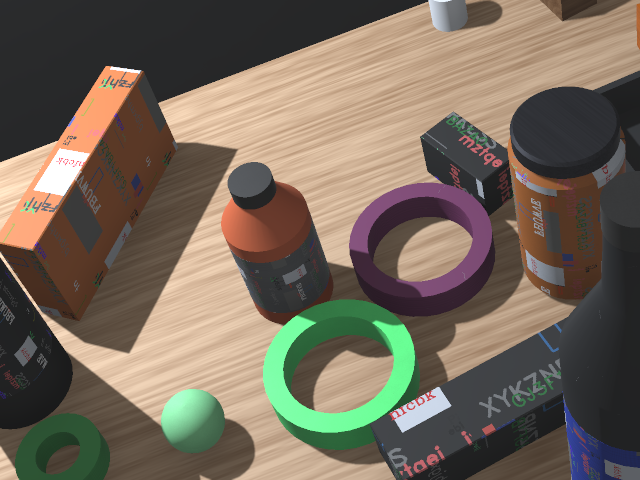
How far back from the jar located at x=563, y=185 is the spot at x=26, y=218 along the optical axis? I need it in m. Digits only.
0.128
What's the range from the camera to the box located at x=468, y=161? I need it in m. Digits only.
0.870
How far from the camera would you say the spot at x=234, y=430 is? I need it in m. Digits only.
0.823
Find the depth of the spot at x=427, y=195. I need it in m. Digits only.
0.882
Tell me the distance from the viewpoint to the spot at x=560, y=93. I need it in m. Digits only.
0.752
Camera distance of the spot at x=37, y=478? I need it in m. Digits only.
0.810
